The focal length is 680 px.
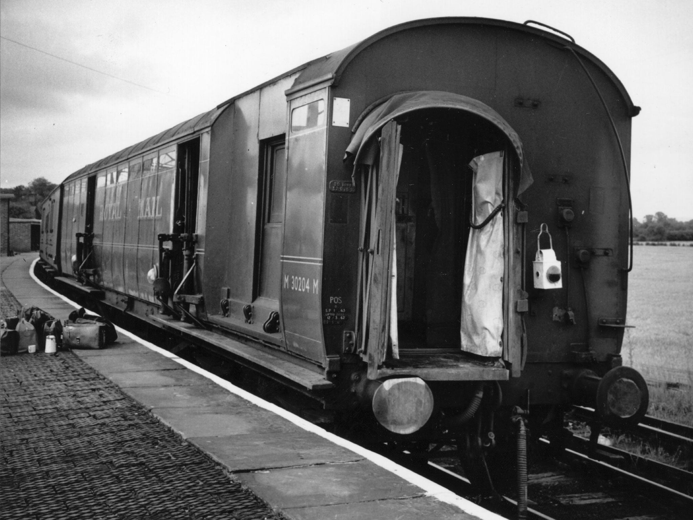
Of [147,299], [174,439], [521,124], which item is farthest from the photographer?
[147,299]

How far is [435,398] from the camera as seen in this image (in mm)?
5355

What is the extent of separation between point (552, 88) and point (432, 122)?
109 centimetres

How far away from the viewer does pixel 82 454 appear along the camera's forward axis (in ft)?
15.0

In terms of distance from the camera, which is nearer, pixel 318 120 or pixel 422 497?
pixel 422 497

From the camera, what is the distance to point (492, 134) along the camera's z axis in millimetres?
5598

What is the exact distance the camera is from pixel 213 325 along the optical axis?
8156 mm

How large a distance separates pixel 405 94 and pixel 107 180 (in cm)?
1077

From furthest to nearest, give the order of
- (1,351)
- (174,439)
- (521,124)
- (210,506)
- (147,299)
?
(147,299) > (1,351) > (521,124) > (174,439) > (210,506)

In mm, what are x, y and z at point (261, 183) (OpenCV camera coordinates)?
(-889, -801, 7098)

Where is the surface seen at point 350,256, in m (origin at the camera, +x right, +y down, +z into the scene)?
(0.03, -0.03, 5.32)

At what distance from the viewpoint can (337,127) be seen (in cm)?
527

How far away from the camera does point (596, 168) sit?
19.7 ft

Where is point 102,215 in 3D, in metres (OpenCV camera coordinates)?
(-5.27, -0.96, 14.68)

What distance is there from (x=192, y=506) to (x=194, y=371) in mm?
3839

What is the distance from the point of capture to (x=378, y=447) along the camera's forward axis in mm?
6031

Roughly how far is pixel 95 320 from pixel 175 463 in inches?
231

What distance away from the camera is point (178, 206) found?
9234mm

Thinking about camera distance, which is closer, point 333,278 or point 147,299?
point 333,278

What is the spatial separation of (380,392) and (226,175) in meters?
4.02

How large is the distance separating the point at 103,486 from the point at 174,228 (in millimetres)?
5580

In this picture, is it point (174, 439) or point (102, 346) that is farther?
point (102, 346)

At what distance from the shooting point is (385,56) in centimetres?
543
